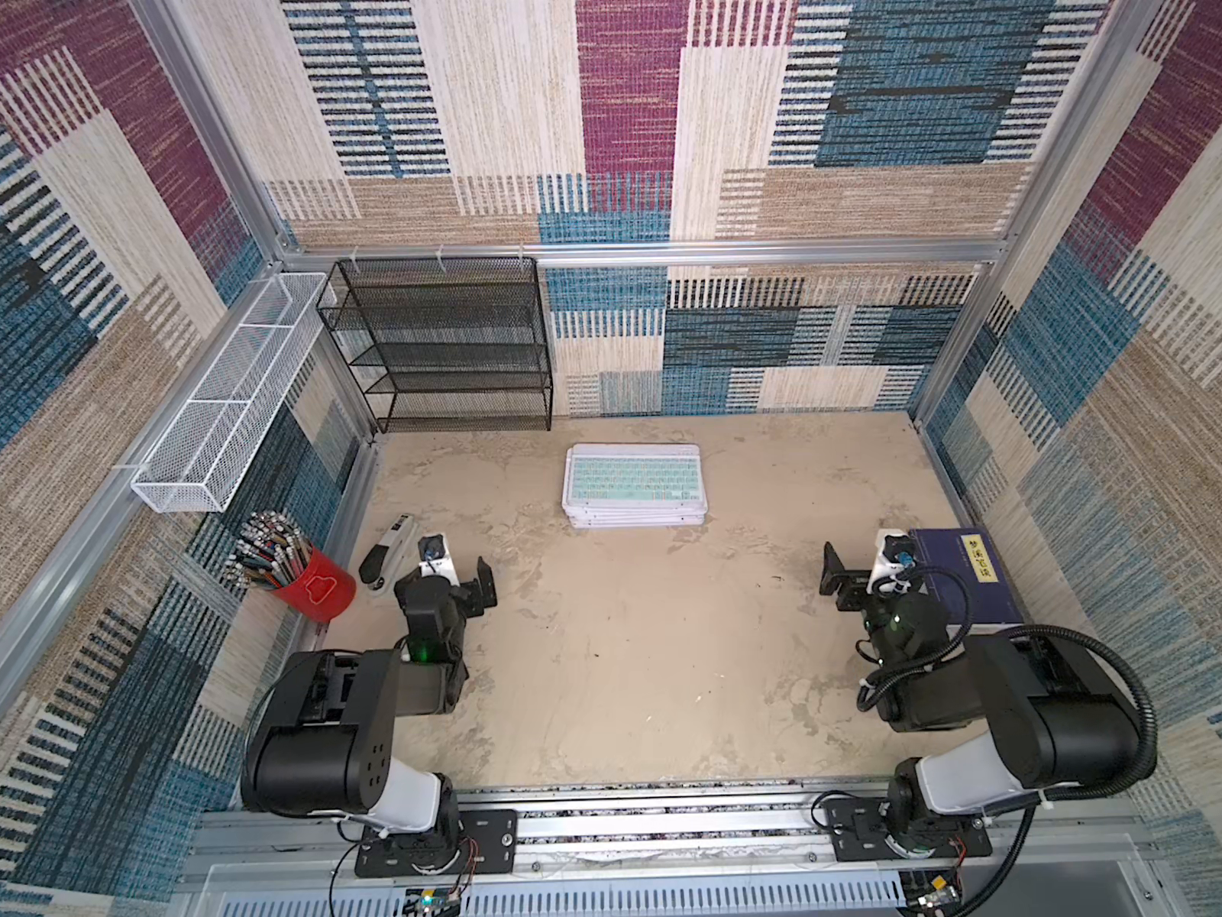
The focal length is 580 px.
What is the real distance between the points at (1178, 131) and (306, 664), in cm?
109.6
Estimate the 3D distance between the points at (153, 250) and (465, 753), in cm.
76.5
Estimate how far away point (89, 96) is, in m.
0.624
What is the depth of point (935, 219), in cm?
94.2
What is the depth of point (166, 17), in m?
0.697
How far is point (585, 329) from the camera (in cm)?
110.4
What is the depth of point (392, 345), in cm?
110.8
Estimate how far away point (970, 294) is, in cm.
105.3
